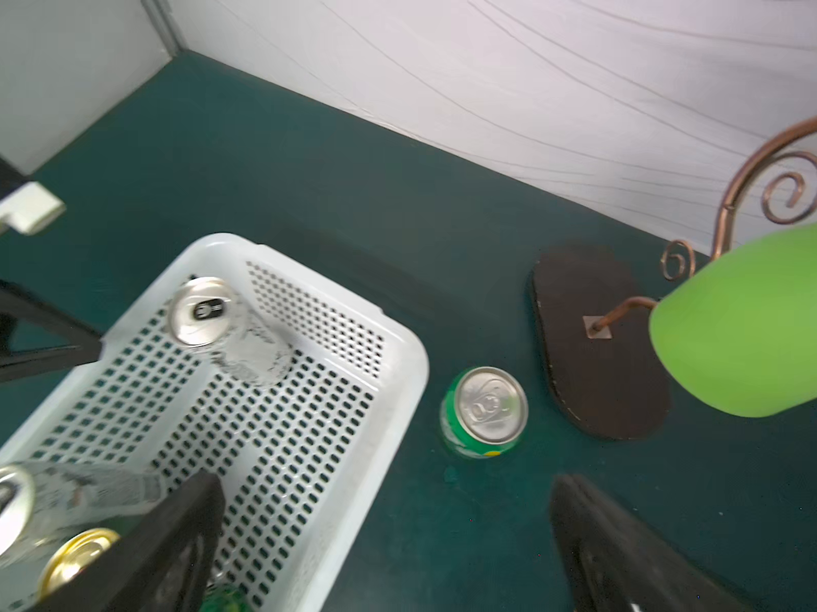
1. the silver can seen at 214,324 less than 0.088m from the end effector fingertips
No.
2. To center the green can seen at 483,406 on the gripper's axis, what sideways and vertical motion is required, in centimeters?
right by 8.1 / down by 10.1
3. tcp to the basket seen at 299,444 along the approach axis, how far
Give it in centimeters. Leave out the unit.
19.8
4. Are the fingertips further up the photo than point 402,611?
Yes.
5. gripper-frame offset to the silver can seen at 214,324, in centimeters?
left by 12.9 / down by 4.7 / forward by 16.8
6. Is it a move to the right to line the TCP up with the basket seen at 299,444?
No.
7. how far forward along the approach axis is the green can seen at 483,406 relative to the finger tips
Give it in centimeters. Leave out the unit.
14.4
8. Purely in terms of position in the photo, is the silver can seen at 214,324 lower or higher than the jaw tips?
Higher.
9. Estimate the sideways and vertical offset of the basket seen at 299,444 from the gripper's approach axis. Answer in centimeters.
left by 8.4 / down by 20.2
